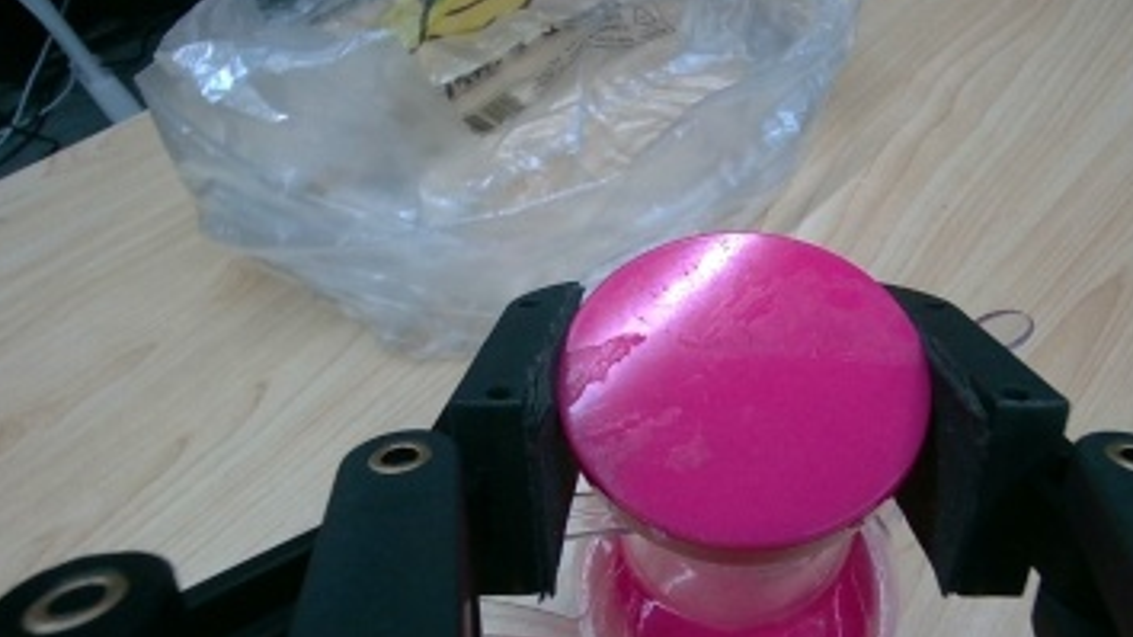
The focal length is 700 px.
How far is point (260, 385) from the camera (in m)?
0.273
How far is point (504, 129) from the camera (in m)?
0.369
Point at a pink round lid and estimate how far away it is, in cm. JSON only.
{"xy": [740, 388], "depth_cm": 8.4}
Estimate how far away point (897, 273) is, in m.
0.287
